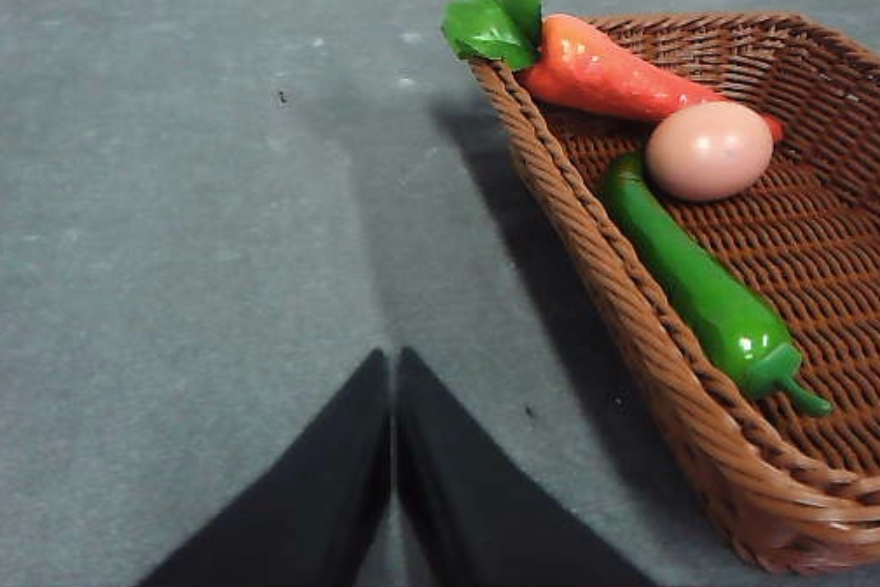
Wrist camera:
(1) Can I get the width of the pinkish-tan egg?
A. 10.9cm B. 2.6cm C. 5.4cm D. 1.3cm
Solution: C
(2) What's the camera's distance to the pinkish-tan egg?
A. 34.6cm B. 74.2cm C. 159.4cm
Solution: A
(3) What's the depth to the green pepper?
A. 37.8cm B. 56.0cm C. 25.5cm D. 83.0cm
Solution: C
(4) What's the distance from my viewpoint to the brown wicker basket?
A. 163.0cm B. 75.5cm C. 35.0cm
Solution: C
